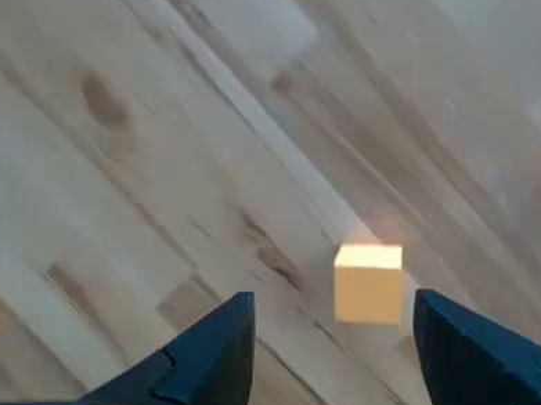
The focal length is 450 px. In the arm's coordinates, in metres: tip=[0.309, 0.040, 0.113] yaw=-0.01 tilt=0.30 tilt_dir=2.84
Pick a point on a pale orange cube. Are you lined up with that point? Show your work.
Pale orange cube: pixel (365, 263)
Going straight down, the gripper lands at: (388, 205)
Gap right in the image: about -0.007 m
Gap up in the image: about -0.023 m
Image right, in the arm's axes = (cos(yaw), sin(yaw)) = (cos(-0.01), sin(-0.01)) = (1.000, -0.010)
Image up, in the arm's axes = (-sin(yaw), cos(yaw)) = (0.010, 1.000)
Move = gap right * image right + gap up * image up = -0.007 * (1.000, -0.010) + (-0.023) * (0.010, 1.000) = (-0.007, -0.023) m
Goal = tip + move = (0.309, 0.040) + (-0.007, -0.023) = (0.302, 0.017) m
Distance to move = sqrt((-0.007)^2 + (-0.023)^2) = 0.024 m
Lined up (within 0.02 m)? 0.024 >= 0.02, so no
